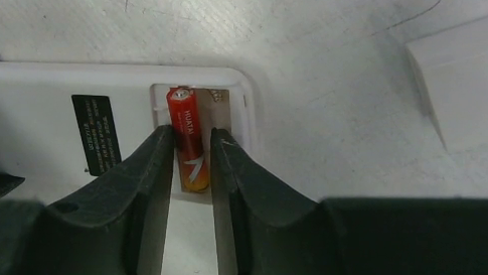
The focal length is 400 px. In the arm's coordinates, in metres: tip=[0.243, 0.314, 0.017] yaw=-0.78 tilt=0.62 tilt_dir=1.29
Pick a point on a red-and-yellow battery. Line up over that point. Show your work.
Red-and-yellow battery: at (181, 98)
Spot straight below the gripper: (188, 136)
Offset right in the picture ≈ 0.000 m
Offset up in the picture ≈ 0.017 m
Picture right, in the arm's axes = (cos(yaw), sin(yaw)) = (cos(-0.78), sin(-0.78)) = (0.711, -0.703)
Picture up, in the arm's axes = (-sin(yaw), cos(yaw)) = (0.703, 0.711)
Move = offset right * picture right + offset up * picture up = 0.000 * (0.711, -0.703) + 0.017 * (0.703, 0.711) = (0.012, 0.012) m
Goal = tip + move = (0.243, 0.314) + (0.012, 0.012) = (0.255, 0.326) m
Length of the move = sqrt(0.012^2 + 0.012^2) = 0.017 m
Lined up before the move (within 0.02 m)? 0.017 < 0.02, so yes
